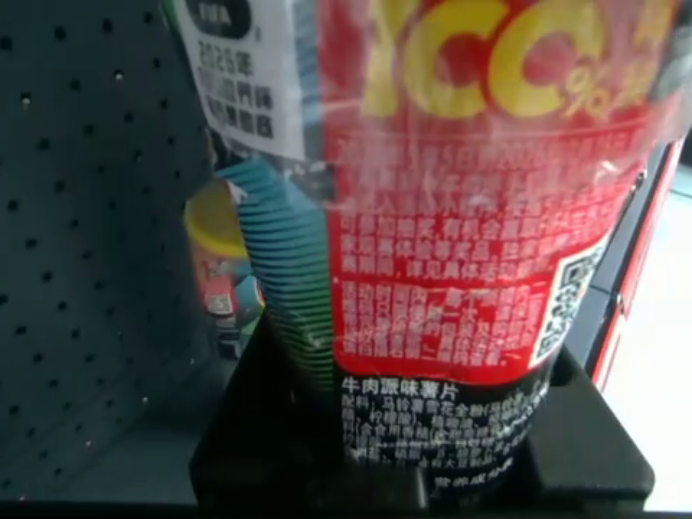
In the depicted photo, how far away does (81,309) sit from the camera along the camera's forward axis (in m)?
0.307

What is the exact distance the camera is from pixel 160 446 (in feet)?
1.180

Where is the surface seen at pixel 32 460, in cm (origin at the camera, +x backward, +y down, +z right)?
(-31.3, 13.5, -21.0)

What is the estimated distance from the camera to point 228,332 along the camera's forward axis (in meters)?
0.319

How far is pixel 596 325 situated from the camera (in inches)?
19.20

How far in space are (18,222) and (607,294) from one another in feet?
1.769

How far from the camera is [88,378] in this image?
0.329 metres

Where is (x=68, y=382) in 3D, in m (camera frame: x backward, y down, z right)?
(-0.317, 0.083, -0.188)

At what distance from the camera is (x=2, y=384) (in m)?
0.280

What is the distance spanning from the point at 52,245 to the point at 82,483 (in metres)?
0.179

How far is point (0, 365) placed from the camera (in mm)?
275

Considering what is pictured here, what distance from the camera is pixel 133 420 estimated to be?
1.226ft

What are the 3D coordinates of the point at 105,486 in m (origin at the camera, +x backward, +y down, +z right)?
(-0.331, 0.161, -0.170)

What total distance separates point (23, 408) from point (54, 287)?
0.082 metres

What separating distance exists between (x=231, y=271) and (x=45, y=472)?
0.651 ft

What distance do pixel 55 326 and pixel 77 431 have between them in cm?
9.0

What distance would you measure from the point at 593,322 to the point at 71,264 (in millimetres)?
477

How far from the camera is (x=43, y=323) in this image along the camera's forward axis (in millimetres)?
289
